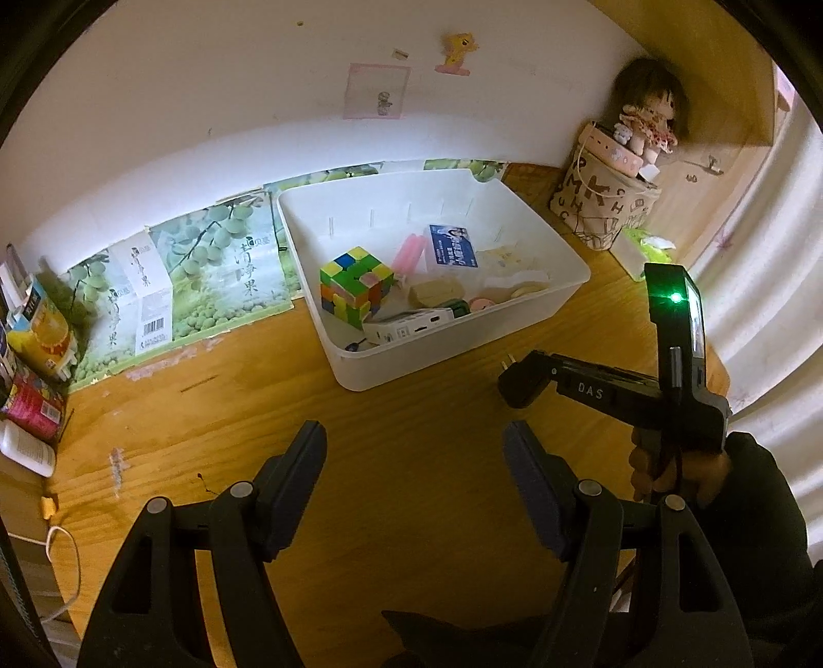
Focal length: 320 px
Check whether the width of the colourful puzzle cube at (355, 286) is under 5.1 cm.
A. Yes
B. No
B.
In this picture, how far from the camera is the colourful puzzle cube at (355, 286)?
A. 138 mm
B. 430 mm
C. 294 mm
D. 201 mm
C.
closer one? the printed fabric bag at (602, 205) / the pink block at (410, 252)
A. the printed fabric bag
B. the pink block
B.
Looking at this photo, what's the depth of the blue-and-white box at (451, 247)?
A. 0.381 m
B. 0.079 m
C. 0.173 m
A.
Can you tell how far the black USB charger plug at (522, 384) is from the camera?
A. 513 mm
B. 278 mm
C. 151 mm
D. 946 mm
B.
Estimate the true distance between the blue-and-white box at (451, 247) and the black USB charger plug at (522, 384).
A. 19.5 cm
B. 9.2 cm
A.
